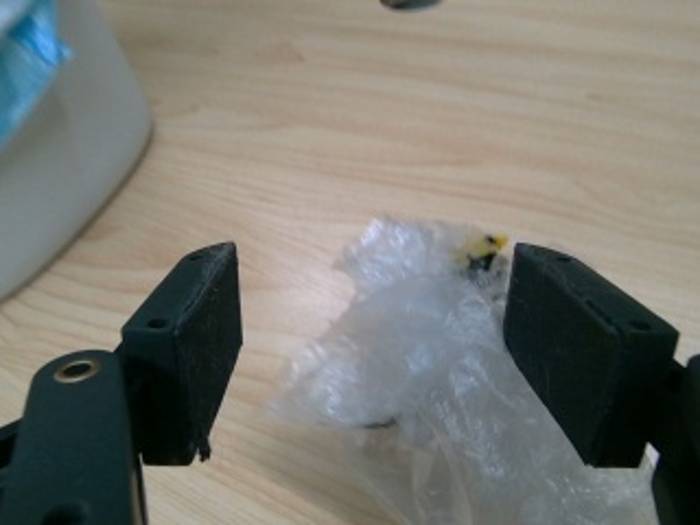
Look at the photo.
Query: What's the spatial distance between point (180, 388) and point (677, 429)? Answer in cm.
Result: 7.2 centimetres.
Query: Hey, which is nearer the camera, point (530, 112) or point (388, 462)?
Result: Point (388, 462).
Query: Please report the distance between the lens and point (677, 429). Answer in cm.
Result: 6.8 centimetres.
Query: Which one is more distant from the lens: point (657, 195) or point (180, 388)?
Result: Point (657, 195).
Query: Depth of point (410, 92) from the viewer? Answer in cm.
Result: 27.7 centimetres.
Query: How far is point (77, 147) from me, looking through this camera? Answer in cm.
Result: 23.0 centimetres.
